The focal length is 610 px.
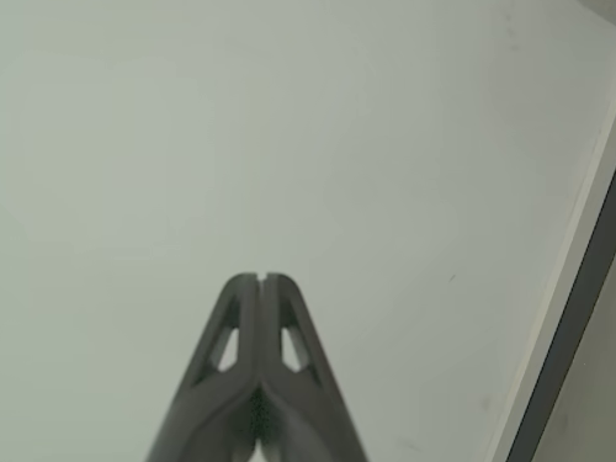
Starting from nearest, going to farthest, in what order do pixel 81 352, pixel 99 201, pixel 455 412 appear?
pixel 99 201 → pixel 81 352 → pixel 455 412

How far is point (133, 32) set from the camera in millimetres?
585

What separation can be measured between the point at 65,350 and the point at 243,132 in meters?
0.36

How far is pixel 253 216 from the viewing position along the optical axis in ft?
2.25

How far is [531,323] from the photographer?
805 mm

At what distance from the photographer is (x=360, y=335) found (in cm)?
77.8

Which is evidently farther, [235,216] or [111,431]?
[111,431]

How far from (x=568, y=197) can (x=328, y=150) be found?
29.8 cm

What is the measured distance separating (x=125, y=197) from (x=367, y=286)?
0.31m

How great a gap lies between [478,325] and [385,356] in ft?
0.42

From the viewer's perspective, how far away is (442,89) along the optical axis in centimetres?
65.2

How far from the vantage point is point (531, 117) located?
0.68 m

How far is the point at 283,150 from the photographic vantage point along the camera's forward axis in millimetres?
656

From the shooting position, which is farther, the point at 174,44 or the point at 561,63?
the point at 561,63

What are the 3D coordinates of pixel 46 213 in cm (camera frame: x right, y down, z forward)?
(-29.1, -2.0, 65.0)

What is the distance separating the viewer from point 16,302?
2.270 ft

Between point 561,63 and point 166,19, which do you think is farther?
point 561,63

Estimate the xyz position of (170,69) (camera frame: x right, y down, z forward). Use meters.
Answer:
(-0.139, -0.163, 0.604)

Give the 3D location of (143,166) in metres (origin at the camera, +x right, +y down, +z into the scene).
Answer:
(-0.178, -0.070, 0.643)

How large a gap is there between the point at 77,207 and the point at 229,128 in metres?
0.19

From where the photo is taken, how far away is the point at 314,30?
0.61m

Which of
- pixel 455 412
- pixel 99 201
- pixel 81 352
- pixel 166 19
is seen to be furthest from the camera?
pixel 455 412

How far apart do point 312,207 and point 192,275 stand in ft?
0.54
